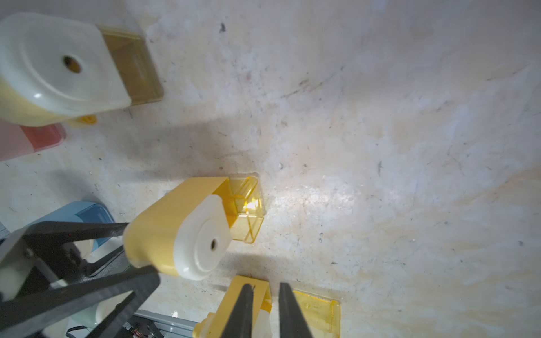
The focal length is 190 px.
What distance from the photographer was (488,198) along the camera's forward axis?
12.7 centimetres

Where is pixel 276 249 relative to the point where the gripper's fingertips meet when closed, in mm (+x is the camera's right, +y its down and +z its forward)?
(10, 26, 117)

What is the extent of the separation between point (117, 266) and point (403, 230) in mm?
251

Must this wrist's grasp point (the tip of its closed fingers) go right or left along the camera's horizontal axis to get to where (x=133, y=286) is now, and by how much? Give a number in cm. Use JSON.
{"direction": "left", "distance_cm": 8.4}

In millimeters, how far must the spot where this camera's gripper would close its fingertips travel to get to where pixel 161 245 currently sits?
77

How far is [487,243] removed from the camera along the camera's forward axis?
140mm

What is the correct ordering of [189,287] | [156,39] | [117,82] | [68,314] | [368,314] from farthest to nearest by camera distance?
[189,287], [368,314], [156,39], [117,82], [68,314]

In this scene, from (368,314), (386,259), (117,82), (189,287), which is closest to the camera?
(117,82)

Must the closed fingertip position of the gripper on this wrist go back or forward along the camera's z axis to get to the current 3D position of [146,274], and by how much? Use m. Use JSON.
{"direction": "forward", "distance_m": 0.027}

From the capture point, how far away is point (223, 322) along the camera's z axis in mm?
201

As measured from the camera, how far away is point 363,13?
10.7 centimetres

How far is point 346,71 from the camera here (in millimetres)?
121

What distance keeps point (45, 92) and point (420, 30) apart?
0.643ft

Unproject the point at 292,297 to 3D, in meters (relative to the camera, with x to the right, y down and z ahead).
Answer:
(0.010, 0.046, 0.078)

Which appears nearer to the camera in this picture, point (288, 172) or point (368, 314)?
point (288, 172)

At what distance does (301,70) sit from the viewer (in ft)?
0.421

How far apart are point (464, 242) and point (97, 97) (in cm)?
26.9

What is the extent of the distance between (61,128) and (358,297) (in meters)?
0.390

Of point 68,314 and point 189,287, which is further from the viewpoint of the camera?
point 189,287

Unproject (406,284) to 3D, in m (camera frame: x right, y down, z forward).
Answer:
(0.132, 0.096, 0.178)

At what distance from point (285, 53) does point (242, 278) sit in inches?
9.39

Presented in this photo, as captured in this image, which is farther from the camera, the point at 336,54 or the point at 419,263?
the point at 419,263

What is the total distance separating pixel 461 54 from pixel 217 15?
14.7 cm

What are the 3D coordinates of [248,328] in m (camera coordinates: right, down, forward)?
(-0.007, 0.050, 0.066)

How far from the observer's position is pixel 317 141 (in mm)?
146

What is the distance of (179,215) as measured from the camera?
5.33 inches

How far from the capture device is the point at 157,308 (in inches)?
15.68
